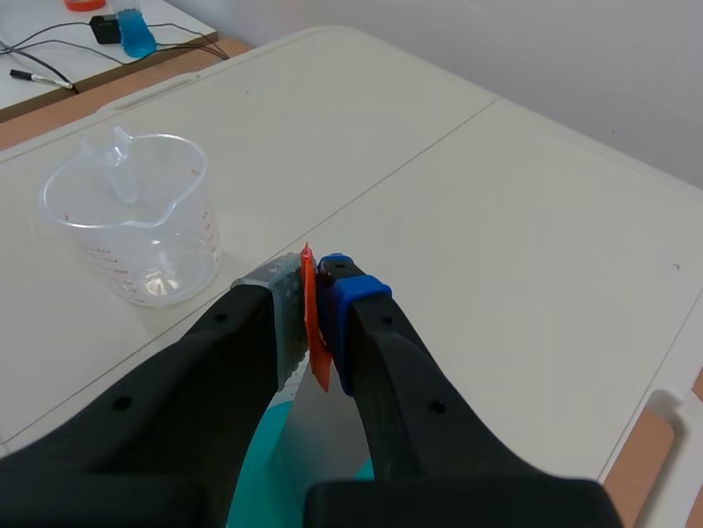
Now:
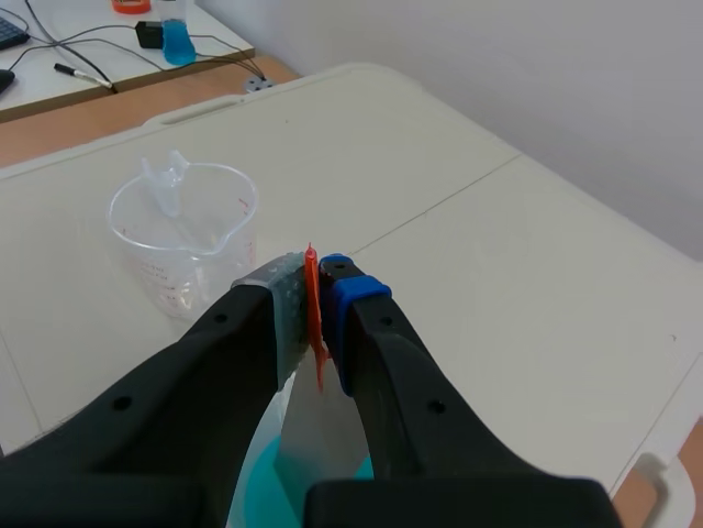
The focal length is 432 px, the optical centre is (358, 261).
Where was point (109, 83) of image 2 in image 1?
[69, 83]
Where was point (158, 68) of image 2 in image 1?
[119, 63]
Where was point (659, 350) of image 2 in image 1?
[663, 282]
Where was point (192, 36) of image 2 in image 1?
[151, 26]
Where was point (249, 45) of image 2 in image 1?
[212, 29]
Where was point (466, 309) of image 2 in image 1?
[452, 263]
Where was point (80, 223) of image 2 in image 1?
[33, 221]
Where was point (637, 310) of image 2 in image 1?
[636, 244]
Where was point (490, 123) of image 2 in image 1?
[465, 75]
